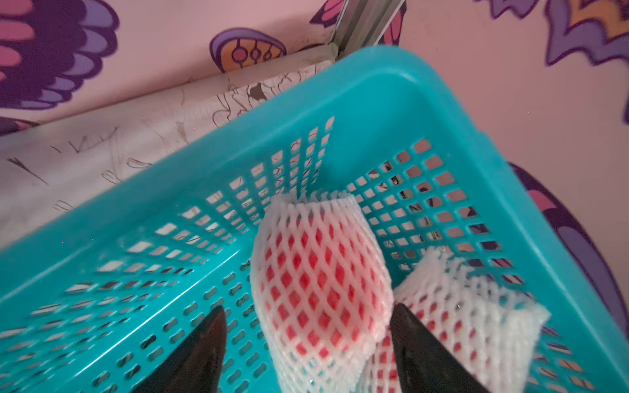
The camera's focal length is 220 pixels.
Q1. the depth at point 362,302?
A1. Approx. 10.5 centimeters.

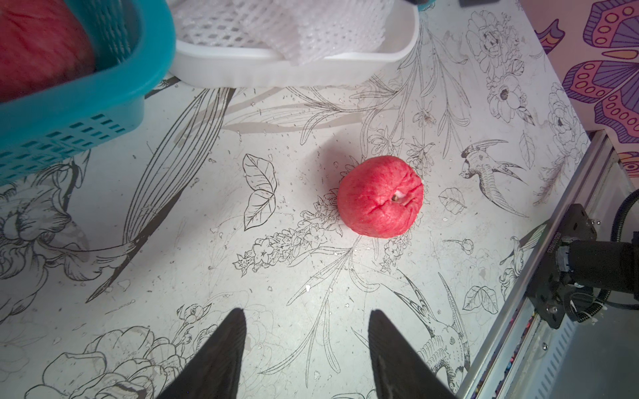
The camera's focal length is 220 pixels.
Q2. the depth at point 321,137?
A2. Approx. 23.8 centimeters.

